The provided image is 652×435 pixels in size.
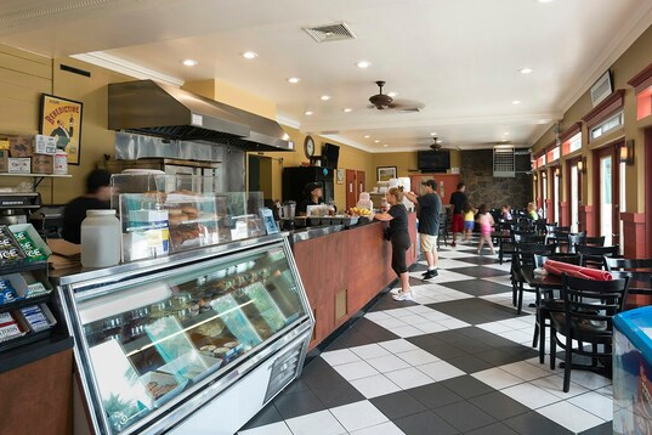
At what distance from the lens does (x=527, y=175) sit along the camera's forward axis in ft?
51.0

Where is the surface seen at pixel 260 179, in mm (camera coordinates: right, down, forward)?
(-1364, -796, 9182)

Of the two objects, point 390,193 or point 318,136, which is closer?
point 390,193

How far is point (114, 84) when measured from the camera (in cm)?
539

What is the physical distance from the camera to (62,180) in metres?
4.91

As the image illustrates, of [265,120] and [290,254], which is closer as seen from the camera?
[290,254]

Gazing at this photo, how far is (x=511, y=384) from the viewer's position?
3092 millimetres

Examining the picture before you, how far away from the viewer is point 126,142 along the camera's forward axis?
5.54 meters

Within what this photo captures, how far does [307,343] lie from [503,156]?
13988 millimetres

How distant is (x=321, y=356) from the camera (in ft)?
12.1

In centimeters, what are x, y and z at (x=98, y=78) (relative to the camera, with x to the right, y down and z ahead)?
(-271, -166, 534)

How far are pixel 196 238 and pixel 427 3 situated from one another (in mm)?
3136

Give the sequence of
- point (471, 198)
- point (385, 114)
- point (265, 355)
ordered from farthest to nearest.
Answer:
point (471, 198) > point (385, 114) > point (265, 355)

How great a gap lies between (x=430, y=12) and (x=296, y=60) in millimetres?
2000

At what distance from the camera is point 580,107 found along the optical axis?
7.42 metres

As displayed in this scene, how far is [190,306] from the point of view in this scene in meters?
2.37

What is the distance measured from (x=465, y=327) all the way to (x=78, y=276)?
3799 mm

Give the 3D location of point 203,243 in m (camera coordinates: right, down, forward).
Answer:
(-0.68, 0.15, 2.45)

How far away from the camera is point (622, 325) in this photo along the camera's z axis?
1.96 m

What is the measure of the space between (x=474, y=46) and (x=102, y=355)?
5.09 metres

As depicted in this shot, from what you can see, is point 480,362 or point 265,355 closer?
point 265,355

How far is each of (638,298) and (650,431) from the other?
257 centimetres

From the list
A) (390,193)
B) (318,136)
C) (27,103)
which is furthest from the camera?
(318,136)
